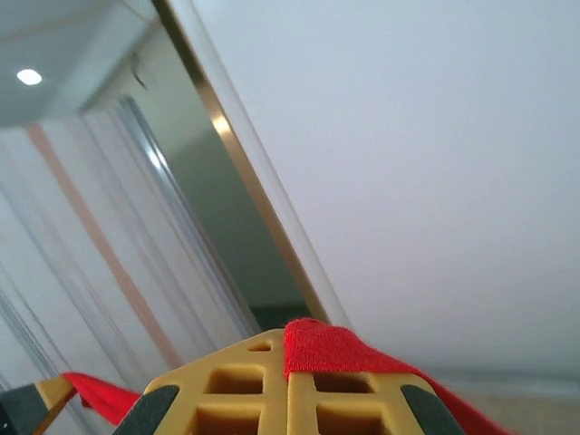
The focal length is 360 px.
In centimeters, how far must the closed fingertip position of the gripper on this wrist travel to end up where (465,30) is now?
64.6

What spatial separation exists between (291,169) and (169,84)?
2.36m

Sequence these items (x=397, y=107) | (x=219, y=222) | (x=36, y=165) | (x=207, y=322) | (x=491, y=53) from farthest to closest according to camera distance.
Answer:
(x=219, y=222), (x=207, y=322), (x=36, y=165), (x=397, y=107), (x=491, y=53)

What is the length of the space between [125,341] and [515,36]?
0.99 meters

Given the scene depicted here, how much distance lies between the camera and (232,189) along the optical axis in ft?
9.63

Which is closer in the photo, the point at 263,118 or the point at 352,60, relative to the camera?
the point at 352,60

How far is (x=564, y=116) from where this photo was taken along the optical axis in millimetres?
550

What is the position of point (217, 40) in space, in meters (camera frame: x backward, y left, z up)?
(-0.835, 0.165, 0.412)

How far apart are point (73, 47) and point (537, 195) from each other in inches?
120.38

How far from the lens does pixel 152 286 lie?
93.3cm

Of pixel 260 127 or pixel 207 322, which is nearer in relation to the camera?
pixel 260 127

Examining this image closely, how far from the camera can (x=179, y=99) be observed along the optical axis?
285.3cm

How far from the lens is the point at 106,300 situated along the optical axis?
844 mm

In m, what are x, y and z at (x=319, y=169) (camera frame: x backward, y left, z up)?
(-0.839, -0.074, 0.109)

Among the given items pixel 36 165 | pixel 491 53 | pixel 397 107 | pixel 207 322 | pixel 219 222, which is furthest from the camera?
pixel 219 222

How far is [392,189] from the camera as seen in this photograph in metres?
0.76

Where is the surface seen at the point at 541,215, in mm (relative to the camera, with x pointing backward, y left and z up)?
(-624, -447, 0)

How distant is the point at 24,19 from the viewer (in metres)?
2.19

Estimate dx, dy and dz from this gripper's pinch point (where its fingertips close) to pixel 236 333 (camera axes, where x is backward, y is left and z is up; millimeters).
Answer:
(-991, 158, -327)

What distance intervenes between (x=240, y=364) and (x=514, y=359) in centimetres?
90.7

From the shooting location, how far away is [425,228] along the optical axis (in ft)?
2.48

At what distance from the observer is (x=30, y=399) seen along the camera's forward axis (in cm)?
38.7

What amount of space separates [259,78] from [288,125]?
12.5cm

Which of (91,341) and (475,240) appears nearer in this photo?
(475,240)

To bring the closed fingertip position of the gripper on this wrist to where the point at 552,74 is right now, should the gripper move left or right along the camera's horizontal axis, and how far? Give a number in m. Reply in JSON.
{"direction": "right", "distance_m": 0.401}

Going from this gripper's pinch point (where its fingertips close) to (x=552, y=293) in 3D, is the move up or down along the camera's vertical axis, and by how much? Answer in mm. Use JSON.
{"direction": "down", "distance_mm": 114}

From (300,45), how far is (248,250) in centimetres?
255.4
